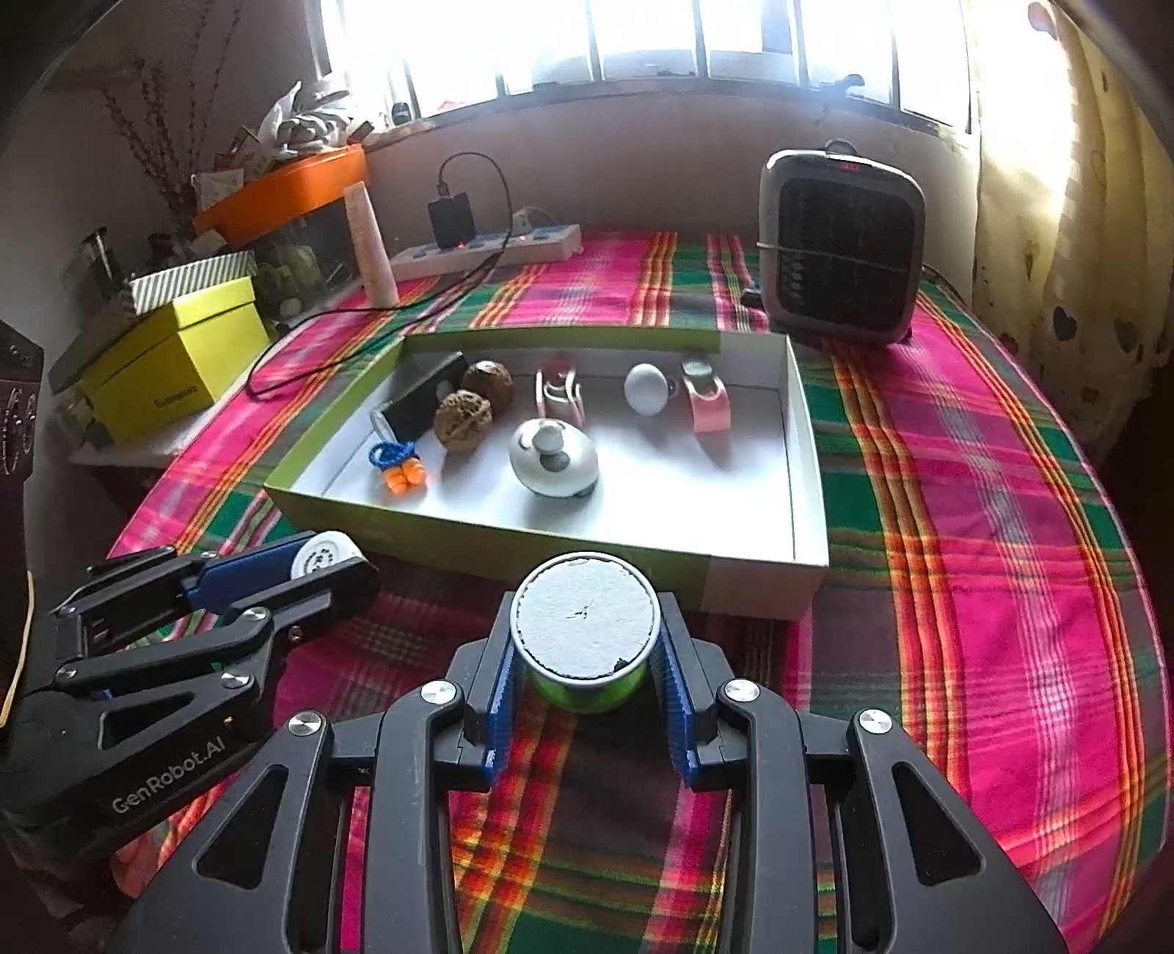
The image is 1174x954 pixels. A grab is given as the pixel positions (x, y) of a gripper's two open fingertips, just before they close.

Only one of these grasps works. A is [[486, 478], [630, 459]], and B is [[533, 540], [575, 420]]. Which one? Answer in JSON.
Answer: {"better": "A", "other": "blocked"}

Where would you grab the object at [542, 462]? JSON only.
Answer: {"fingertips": [[493, 485], [621, 456]]}

